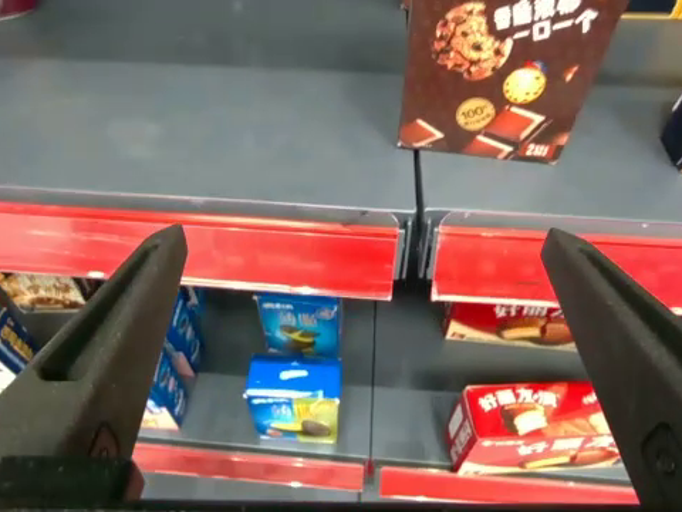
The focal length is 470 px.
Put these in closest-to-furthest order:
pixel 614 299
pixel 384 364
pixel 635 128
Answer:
pixel 614 299 → pixel 635 128 → pixel 384 364

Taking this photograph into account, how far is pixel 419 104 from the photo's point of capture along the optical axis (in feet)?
0.800

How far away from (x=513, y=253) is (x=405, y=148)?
0.086 meters

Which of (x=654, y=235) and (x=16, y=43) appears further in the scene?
(x=16, y=43)

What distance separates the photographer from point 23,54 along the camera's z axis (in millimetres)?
350

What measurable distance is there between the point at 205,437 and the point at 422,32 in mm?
518

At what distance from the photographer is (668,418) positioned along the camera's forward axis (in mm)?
78

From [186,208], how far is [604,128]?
24.8 centimetres

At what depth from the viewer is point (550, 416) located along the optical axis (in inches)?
18.48

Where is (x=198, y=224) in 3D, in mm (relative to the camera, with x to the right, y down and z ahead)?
(-74, -17, 239)

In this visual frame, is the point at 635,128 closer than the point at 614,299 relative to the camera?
No

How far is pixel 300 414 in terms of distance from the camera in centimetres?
49.7

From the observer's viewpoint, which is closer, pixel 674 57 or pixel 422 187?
pixel 422 187

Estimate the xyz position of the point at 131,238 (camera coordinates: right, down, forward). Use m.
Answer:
(-0.112, -0.009, 0.245)

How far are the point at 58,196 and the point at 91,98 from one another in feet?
0.320

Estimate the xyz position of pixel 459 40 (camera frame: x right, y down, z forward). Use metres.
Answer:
(0.055, -0.100, 0.216)

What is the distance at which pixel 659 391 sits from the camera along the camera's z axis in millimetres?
80

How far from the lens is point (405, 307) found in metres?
0.675

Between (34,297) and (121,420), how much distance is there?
2.235ft

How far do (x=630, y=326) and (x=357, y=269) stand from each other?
0.161m

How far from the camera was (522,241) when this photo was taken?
0.228m

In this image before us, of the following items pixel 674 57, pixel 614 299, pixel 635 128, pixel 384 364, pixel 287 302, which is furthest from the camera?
pixel 384 364

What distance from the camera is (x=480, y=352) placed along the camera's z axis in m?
0.632
